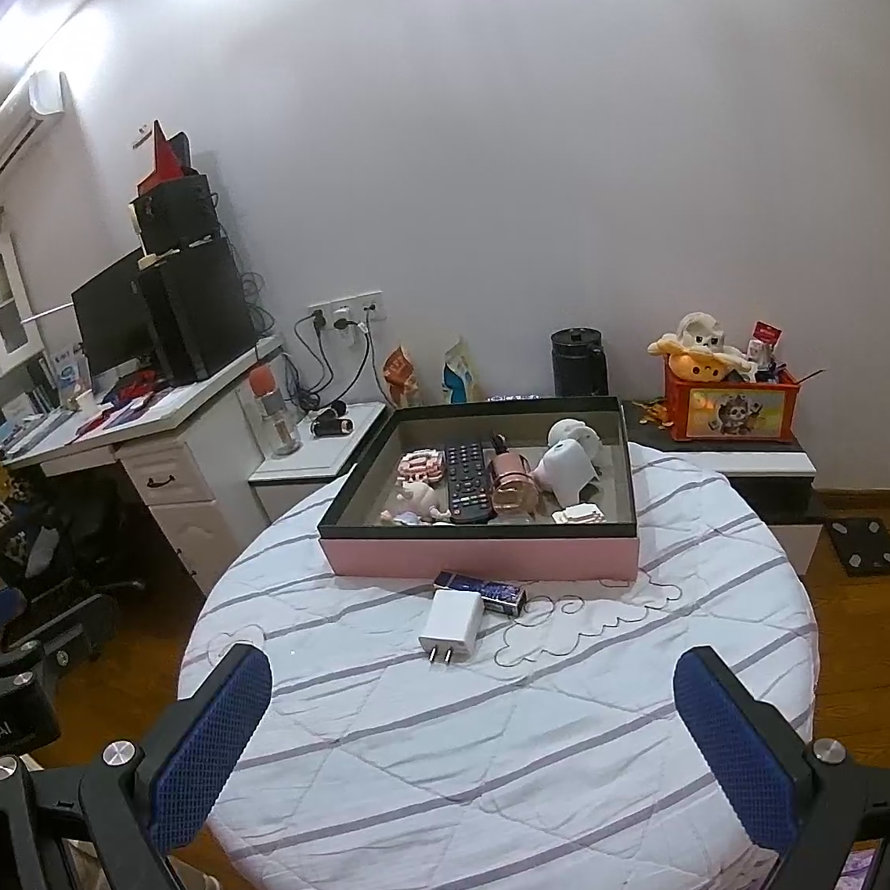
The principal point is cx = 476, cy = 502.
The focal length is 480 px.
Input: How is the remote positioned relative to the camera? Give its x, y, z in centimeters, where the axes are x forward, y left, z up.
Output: (53.7, 0.7, 6.0)
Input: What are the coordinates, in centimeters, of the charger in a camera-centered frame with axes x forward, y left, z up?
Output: (35.6, 1.5, -8.9)
